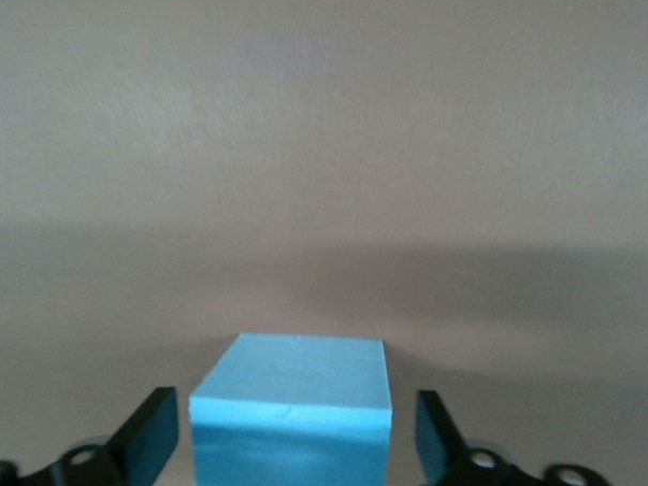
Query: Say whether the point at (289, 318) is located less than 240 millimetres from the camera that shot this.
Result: Yes
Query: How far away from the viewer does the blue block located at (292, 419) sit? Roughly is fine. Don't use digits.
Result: One hundred twenty-two millimetres
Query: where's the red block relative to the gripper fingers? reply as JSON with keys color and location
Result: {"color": "blue, not red", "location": "between the two gripper fingers"}
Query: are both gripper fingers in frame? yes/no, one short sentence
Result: Yes, both fingers are visible near the bottom of the frame.
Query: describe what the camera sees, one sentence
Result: A light blue block sits between two dark gripper fingers on a plain grayish-beige surface with soft shadows.
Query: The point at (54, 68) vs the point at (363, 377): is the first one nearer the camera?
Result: No
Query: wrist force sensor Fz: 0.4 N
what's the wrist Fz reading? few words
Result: 0.4 N
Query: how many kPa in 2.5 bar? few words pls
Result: 250 kPa
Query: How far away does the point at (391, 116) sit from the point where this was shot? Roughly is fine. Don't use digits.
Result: One hundred sixty-four millimetres
